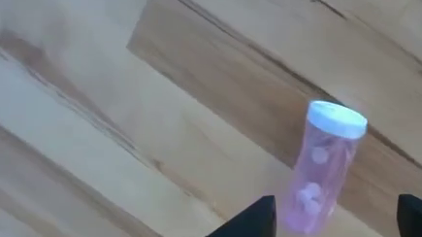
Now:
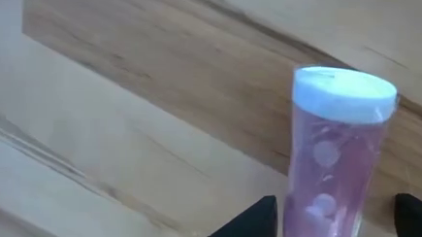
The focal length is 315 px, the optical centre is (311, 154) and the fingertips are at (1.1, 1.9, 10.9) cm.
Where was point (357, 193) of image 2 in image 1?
[335, 185]
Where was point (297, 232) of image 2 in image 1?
[293, 205]
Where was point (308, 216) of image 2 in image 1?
[301, 196]
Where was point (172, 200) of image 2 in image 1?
[204, 178]
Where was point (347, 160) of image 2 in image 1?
[332, 162]
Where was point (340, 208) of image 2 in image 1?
[324, 194]
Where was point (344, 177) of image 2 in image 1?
[329, 173]
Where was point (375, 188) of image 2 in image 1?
[347, 183]
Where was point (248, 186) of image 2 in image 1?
[261, 172]
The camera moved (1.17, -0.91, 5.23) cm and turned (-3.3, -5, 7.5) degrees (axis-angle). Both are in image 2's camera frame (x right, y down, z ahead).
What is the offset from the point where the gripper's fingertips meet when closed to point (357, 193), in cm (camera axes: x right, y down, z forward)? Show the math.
Match in image 1: (335, 185)
Lens distortion: small
Without the rotation = (335, 185) rotated by (3.3, 5, -7.5) degrees = (365, 162)
Shift in y = 162 - 193 = -31 px
Pixels from centre = 162 - 154 = 8 px
Depth = (focal length · move down - pixels from centre · move ahead) / shift = (315 · (-0.91) - 8 · 5.23) / (-31) = (-286.65 - 41.84) / (-31) = -328.49 / (-31) = 10.6 cm
Right of the camera = (x - centre x) · depth / focal length = (357 - 311) · 10.6 / 315 = 1.5 cm
Down from the camera = (y - centre y) · depth / focal length = (193 - 154) · 10.6 / 315 = 1.3 cm
Offset = (right, down, depth) - fingertips = (1.5, 1.3, 10.6) - (1.1, 1.9, 10.9) = (0.4, -0.6, -0.3) cm
Between the fingers? yes
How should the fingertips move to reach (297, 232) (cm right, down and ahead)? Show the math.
Match in image 1: (293, 205)
Lens distortion: small
Without the rotation = (293, 205) rotated by (3.3, 5, -7.5) degrees = (326, 187)
Shift in y = 187 - 232 = -45 px
Pixels from centre = 187 - 154 = 33 px
Depth = (focal length · move down - pixels from centre · move ahead) / shift = (315 · (-0.91) - 33 · 5.23) / (-45) = (-286.65 - 172.59) / (-45) = -459.24 / (-45) = 10.2 cm
Right of the camera = (x - centre x) · depth / focal length = (297 - 311) · 10.2 / 315 = -0.5 cm
Down from the camera = (y - centre y) · depth / focal length = (232 - 154) · 10.2 / 315 = 2.5 cm
Offset = (right, down, depth) - fingertips = (-0.5, 2.5, 10.2) - (1.1, 1.9, 10.9) = (-1.6, 0.6, -0.7) cm
Between the fingers? yes
